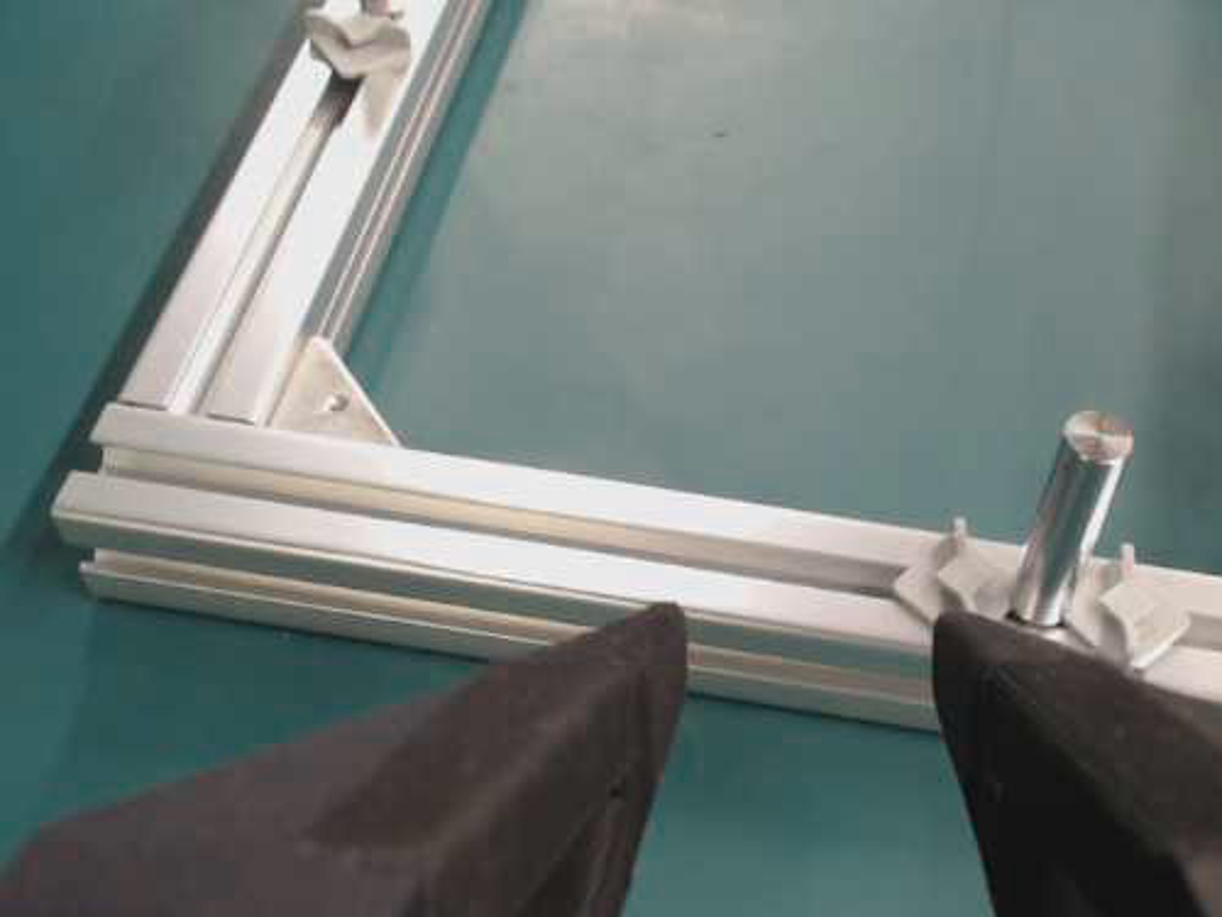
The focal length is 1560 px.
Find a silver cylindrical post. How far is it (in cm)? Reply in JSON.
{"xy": [1093, 446], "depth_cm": 26.8}
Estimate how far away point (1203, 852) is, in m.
0.079
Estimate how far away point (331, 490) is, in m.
0.324
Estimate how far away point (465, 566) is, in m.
0.313
